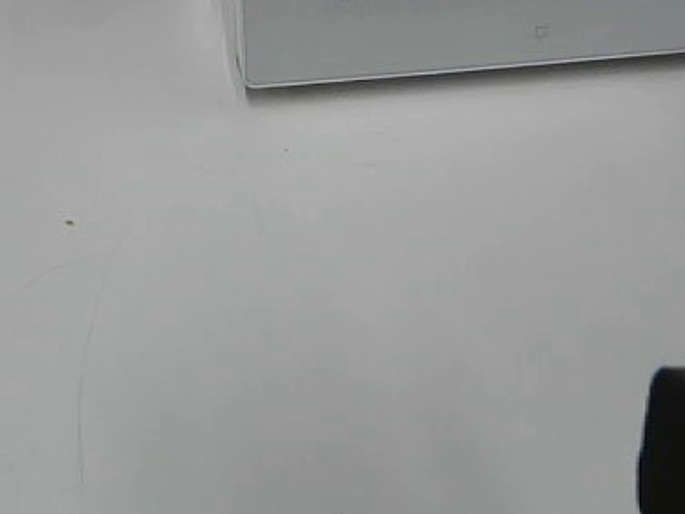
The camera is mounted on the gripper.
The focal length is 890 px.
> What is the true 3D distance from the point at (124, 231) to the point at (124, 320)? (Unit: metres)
It's about 0.058 m.
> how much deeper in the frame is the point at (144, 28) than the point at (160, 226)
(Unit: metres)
That's about 0.111 m.
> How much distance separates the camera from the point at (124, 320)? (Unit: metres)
The camera is 0.430 m from the point at (124, 320).
